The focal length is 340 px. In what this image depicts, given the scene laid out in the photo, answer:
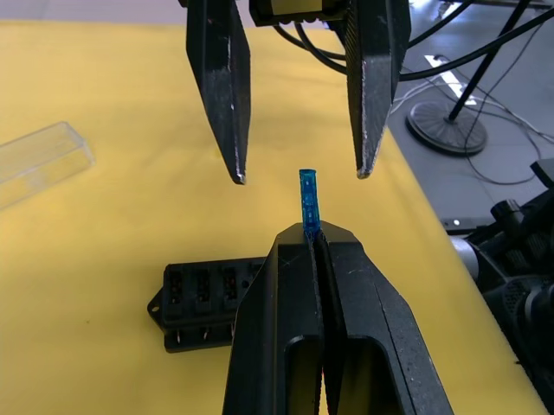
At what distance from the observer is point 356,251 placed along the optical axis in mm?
74

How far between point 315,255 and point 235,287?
0.118 meters

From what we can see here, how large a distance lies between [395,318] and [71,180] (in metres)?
0.262

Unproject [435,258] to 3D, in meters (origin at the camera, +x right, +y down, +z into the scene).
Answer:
(0.117, 0.039, 0.250)

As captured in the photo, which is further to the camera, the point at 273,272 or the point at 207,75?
the point at 207,75

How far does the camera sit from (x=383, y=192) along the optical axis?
0.936ft

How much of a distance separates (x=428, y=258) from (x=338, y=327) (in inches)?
8.35

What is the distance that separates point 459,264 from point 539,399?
90 mm

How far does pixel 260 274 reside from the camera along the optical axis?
2.89 inches

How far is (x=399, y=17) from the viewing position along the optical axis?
9.7 centimetres

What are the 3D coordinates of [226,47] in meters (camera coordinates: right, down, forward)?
(-0.015, -0.046, 0.099)

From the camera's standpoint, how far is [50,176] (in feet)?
0.811

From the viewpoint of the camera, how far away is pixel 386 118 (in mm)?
94

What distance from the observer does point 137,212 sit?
24.3cm

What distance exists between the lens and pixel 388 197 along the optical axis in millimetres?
282

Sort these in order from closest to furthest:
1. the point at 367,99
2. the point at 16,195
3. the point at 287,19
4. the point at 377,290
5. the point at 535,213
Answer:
the point at 377,290 → the point at 367,99 → the point at 287,19 → the point at 16,195 → the point at 535,213

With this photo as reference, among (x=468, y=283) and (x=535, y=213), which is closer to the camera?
(x=468, y=283)

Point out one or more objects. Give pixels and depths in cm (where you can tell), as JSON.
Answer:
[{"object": "clear cover", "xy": [42, 161]}, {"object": "blue fuse", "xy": [308, 201], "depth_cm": 9.0}]
